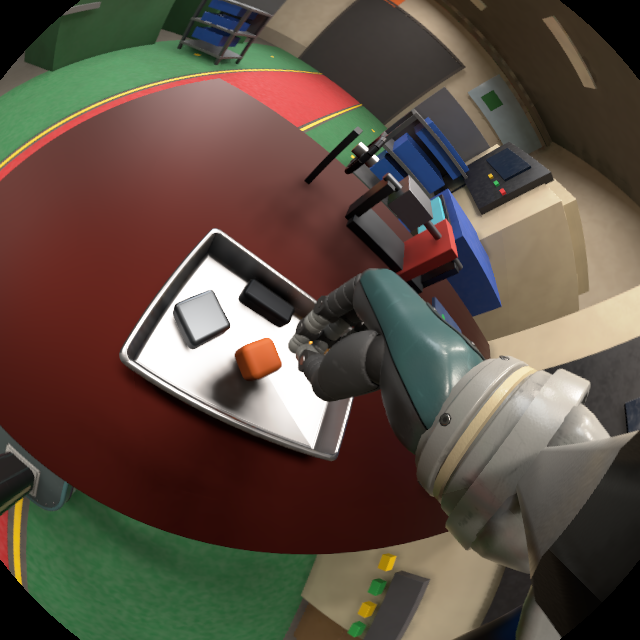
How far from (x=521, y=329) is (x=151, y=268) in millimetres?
2911

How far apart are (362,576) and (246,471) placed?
125.0 centimetres

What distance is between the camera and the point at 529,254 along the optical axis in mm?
1320

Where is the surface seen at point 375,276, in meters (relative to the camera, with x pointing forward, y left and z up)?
(0.126, -0.030, 0.023)

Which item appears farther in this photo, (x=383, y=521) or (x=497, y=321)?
(x=497, y=321)

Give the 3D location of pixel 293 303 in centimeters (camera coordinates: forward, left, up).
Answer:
(31.7, 3.5, 2.2)

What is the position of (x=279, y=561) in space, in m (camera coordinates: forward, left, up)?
(0.834, 0.223, -1.329)

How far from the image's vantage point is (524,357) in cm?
82.8

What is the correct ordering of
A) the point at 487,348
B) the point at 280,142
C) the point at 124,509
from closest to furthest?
the point at 124,509, the point at 280,142, the point at 487,348

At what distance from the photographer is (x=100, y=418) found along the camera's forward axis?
0.507ft

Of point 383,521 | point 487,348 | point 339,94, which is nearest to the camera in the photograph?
point 383,521

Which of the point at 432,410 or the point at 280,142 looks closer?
the point at 432,410

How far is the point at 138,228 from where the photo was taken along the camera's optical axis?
0.229m

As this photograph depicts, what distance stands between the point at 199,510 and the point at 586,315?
1427mm

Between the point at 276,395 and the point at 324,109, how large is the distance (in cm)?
449.2

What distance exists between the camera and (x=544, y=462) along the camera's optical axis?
0.070 feet

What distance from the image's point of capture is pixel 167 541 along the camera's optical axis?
590 mm

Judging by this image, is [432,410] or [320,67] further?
[320,67]

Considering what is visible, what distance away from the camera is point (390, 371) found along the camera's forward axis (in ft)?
0.273

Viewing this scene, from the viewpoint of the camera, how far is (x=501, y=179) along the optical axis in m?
1.397

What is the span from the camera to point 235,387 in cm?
25.5

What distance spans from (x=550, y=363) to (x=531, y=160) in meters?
1.791

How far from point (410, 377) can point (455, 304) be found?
34.28 inches
